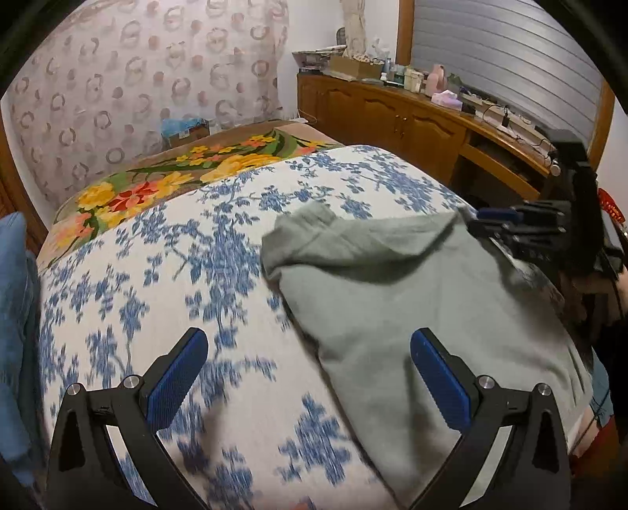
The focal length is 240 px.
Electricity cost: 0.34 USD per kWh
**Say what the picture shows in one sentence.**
The picture shows a bedroom seen from a gripper-mounted camera, with a grey-green cloth lying on a bed with a blue and white floral cover.

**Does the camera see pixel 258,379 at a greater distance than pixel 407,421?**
yep

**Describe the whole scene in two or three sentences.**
A black gripper with blue pads is held over a bed covered in white fabric with blue flowers, where a grey-green piece of cloth lies crumpled. Behind the bed are a patterned curtain, a brightly coloured floral fabric and a wooden cabinet with assorted items on top. A second black device is held up at the right, and blue fabric is visible at the left edge.

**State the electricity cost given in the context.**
The electricity cost is 0.34 USD per kWh.

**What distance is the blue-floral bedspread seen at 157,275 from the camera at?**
183mm

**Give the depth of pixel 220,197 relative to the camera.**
253mm

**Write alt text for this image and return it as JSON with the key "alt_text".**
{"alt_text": "Wrist-camera view of a black gripper with blue pads above a grey-green cloth on a bed with a blue and white floral cover"}

